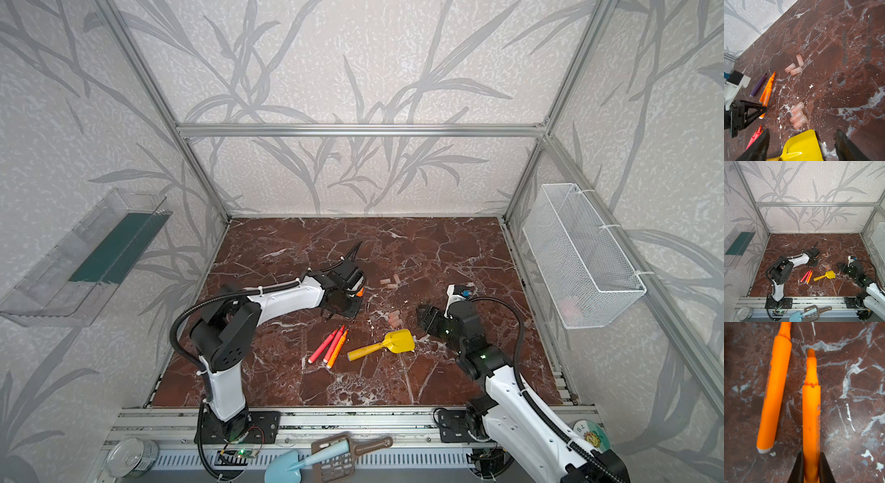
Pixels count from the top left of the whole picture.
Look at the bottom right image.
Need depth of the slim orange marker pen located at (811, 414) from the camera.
0.074 m
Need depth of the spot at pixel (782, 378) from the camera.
0.088 m
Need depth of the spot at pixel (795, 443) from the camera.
0.106 m
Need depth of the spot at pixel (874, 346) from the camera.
0.092 m
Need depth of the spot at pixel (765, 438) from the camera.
0.091 m
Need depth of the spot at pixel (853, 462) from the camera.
0.108 m
